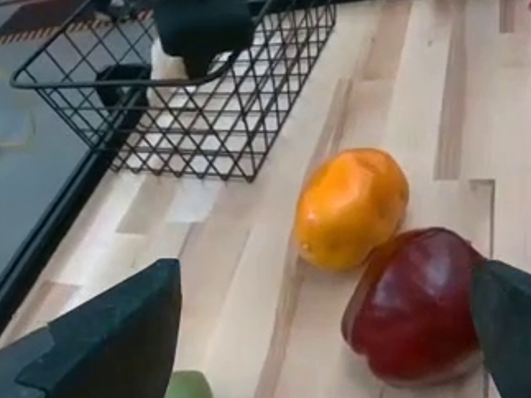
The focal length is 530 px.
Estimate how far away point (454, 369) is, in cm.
26.4
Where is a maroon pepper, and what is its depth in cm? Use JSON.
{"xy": [415, 305], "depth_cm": 25.6}
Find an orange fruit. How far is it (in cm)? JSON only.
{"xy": [352, 208], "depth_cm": 32.4}
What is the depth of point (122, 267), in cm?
43.0
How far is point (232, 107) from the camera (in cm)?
53.5
